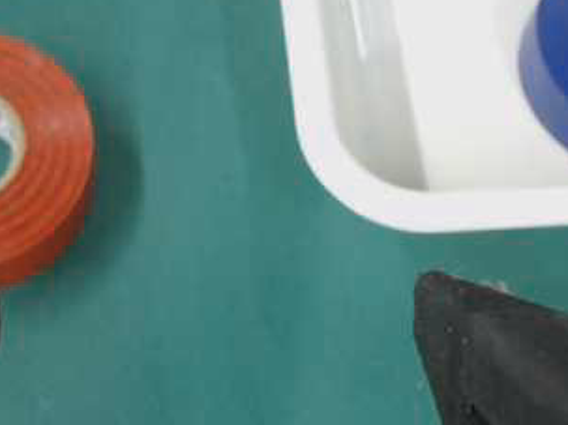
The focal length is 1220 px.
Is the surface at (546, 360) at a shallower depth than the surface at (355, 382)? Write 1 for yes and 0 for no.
1

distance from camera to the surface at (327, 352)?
That's 324 mm.

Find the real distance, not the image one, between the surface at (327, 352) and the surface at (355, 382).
Somewhere around 11 mm.

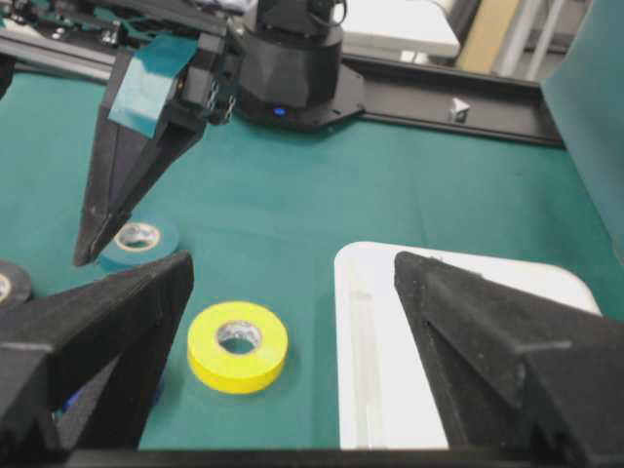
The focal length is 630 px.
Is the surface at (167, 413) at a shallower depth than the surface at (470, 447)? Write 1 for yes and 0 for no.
0

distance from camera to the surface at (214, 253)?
That's 554 mm.

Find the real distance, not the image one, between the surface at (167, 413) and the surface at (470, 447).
Somewhere around 343 mm.

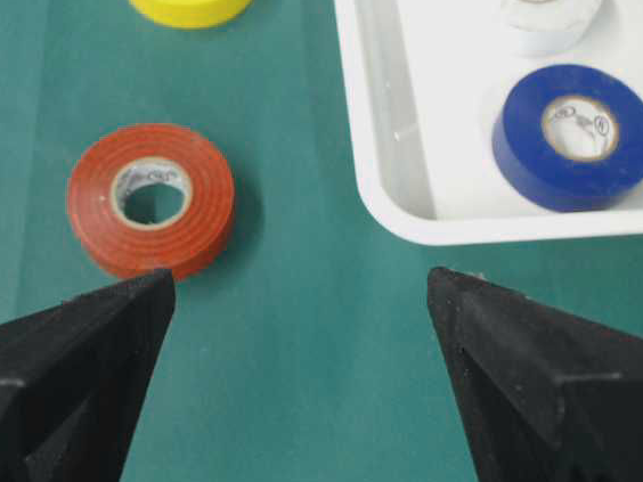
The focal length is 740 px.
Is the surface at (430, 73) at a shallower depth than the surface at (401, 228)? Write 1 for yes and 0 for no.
0

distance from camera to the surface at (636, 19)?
That's 408 mm.

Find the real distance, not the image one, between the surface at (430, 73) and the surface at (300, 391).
Somewhere around 179 mm.

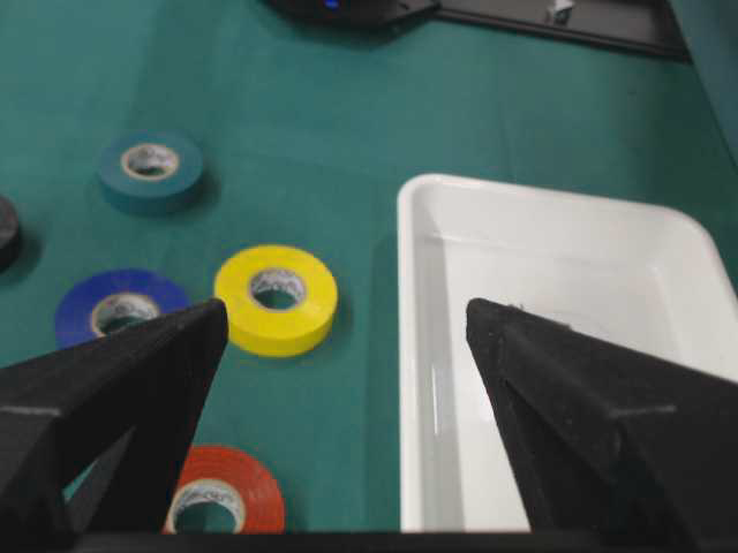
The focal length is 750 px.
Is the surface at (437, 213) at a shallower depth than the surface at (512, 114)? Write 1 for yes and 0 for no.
1

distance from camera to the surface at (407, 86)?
That's 643 mm.

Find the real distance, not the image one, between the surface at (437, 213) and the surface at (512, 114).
Somewhere around 185 mm.

